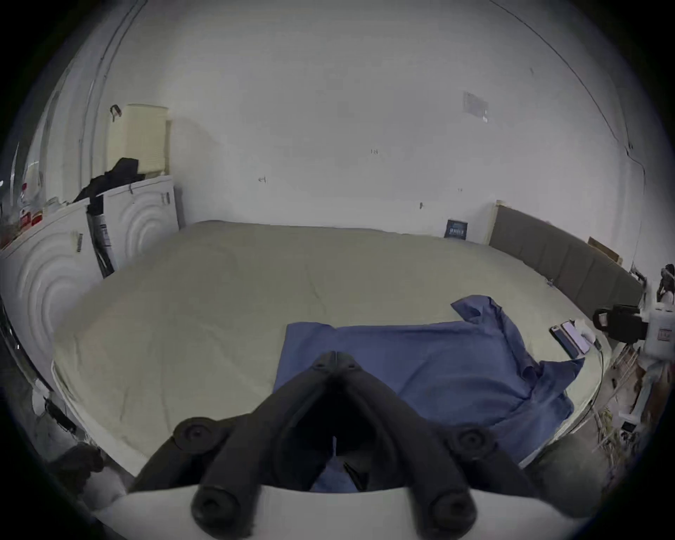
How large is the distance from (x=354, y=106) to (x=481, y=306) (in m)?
1.136

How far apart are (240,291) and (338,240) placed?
0.527m

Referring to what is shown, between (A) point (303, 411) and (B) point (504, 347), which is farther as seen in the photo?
(B) point (504, 347)

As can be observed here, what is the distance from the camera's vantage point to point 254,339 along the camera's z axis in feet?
1.149

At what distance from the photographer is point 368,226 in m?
1.194

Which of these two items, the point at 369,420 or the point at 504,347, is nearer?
the point at 369,420

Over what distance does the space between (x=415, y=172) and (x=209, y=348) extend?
1264 mm

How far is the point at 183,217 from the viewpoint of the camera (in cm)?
111.2

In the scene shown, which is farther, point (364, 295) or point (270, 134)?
point (270, 134)

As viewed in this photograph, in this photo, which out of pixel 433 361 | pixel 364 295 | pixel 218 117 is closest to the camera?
pixel 433 361

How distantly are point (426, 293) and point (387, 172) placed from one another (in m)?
0.811

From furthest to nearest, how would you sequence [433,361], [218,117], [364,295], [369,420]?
1. [218,117]
2. [364,295]
3. [433,361]
4. [369,420]

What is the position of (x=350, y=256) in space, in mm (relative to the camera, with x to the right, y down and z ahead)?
(46, -53, 739)

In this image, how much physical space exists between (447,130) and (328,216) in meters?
0.948

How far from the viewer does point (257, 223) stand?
1164 millimetres

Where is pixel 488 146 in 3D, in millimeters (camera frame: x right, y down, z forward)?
(1036, -855, 932)

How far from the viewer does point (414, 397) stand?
26.6 centimetres

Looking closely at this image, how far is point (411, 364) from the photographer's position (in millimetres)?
324

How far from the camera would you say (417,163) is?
1.023 m

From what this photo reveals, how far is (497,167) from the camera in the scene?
39.10 inches

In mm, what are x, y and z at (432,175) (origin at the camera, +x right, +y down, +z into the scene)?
(582, -588, 1056)

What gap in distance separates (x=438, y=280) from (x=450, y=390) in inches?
17.00

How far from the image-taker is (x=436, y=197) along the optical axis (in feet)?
3.671
